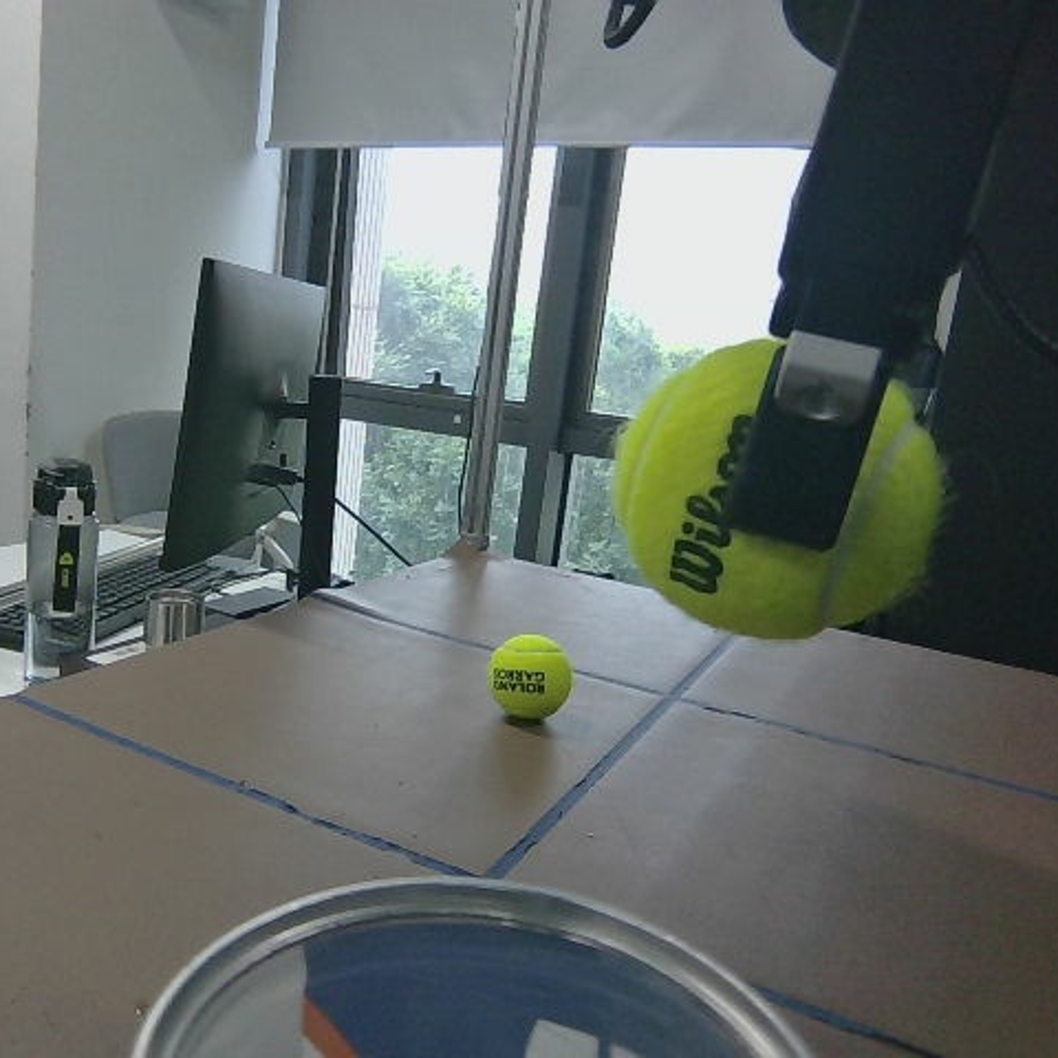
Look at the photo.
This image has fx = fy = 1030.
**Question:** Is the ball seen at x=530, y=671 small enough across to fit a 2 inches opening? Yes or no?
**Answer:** no

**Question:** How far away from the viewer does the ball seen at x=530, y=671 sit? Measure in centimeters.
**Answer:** 80.2 centimeters

